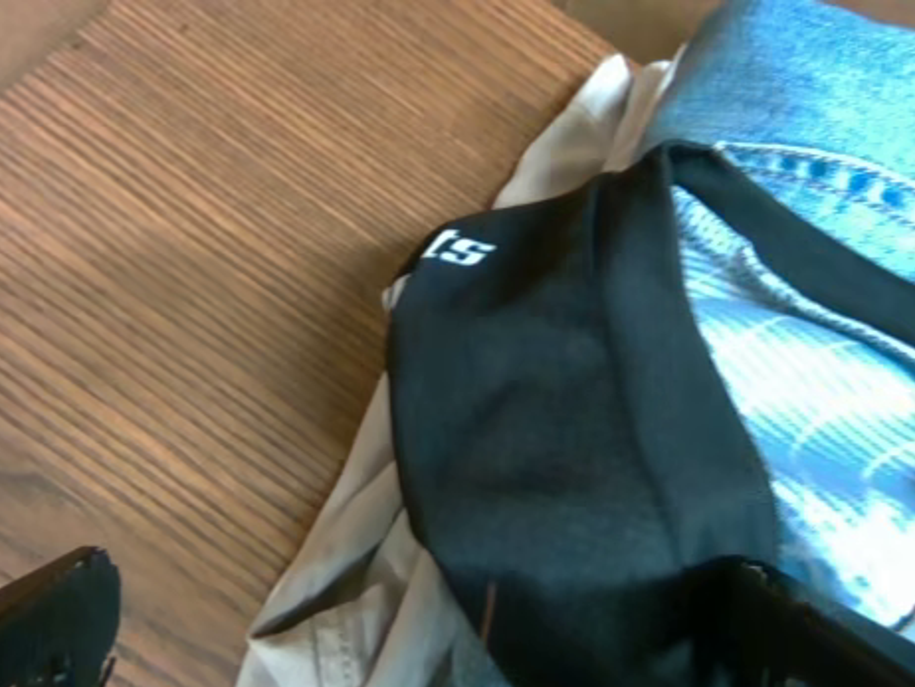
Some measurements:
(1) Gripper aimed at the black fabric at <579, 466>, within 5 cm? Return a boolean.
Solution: true
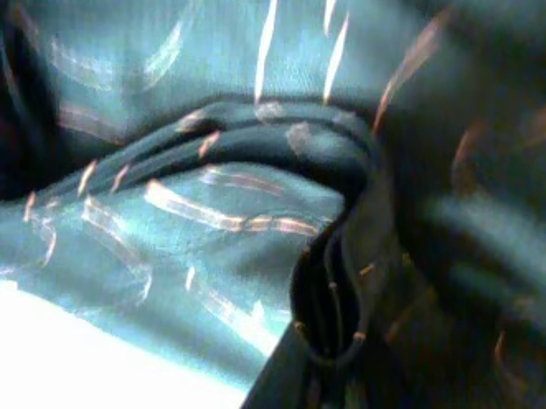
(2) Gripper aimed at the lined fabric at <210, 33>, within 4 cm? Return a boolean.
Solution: false
